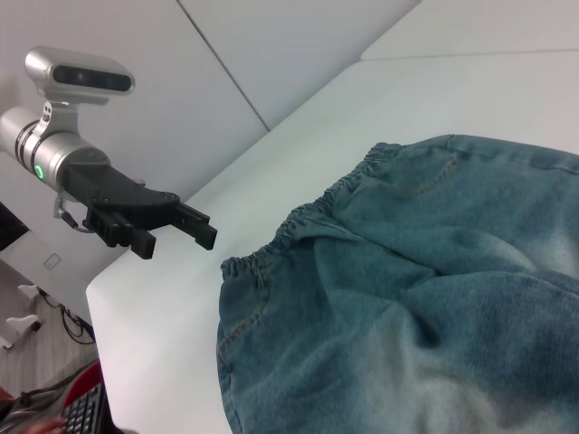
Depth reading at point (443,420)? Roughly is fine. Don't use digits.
thirty-four centimetres
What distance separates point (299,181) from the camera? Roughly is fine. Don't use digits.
seventy-two centimetres
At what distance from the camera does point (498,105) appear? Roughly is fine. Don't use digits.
fifty-six centimetres
